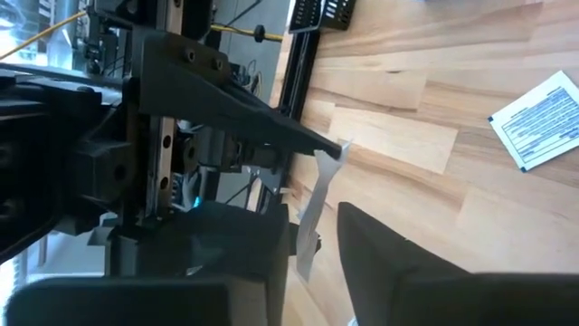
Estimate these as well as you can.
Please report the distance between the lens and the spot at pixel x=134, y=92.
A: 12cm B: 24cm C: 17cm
A

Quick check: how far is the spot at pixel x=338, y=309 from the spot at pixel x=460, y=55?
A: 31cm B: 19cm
A

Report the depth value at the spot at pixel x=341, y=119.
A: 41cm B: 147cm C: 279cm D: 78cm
A

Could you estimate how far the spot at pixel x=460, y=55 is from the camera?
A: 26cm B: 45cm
A

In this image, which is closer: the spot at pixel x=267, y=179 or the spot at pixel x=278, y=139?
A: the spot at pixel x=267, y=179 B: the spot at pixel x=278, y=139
B

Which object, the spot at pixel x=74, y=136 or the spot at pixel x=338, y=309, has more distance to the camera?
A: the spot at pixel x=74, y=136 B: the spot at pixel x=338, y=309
B

